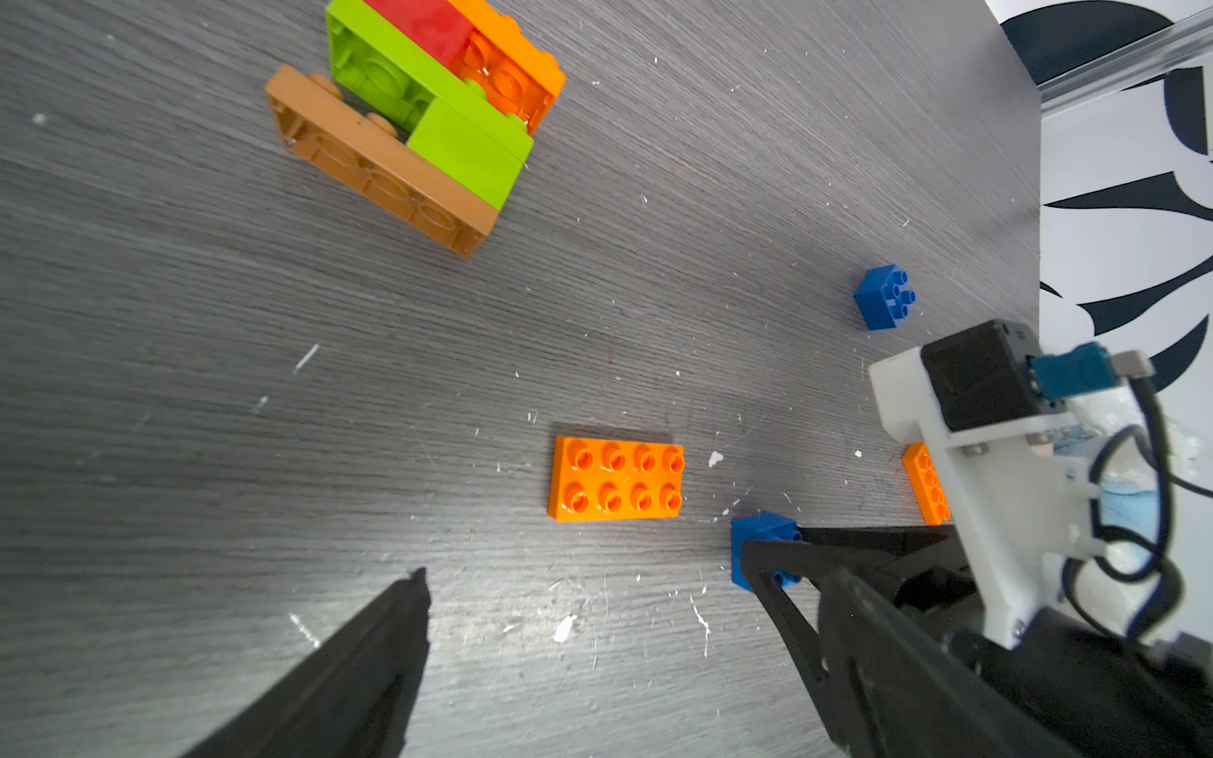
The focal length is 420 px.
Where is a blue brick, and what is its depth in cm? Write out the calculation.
Position in the image: (886, 295)
Endpoints: (874, 269), (897, 325)
Span in the image = sqrt((897 - 874)^2 + (325 - 269)^2) = 61 px
True span: about 4.1 cm
Distance from the camera = focal length * true span / span in the image = 420 * 4.1 / 61 = 28.2 cm
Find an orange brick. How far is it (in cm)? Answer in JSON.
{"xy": [616, 480], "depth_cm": 18.4}
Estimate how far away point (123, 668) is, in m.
0.113
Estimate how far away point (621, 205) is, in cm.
20.5
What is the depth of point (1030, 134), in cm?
55.7
